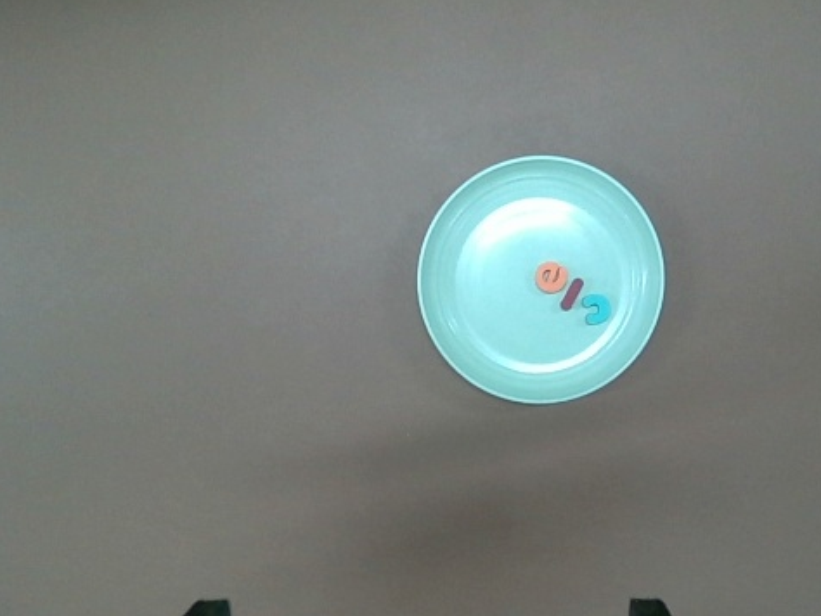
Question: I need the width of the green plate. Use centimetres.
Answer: 19.7cm

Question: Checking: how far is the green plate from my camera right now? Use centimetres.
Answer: 54.7cm

